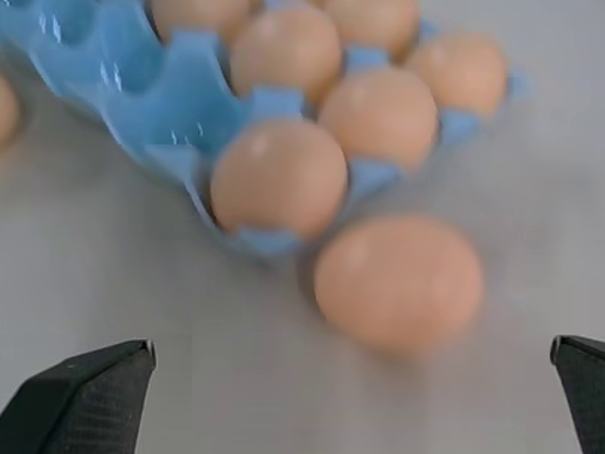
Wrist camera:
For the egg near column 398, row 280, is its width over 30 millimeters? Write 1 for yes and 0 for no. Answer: 1
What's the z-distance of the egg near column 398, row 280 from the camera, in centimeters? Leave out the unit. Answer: 18.6
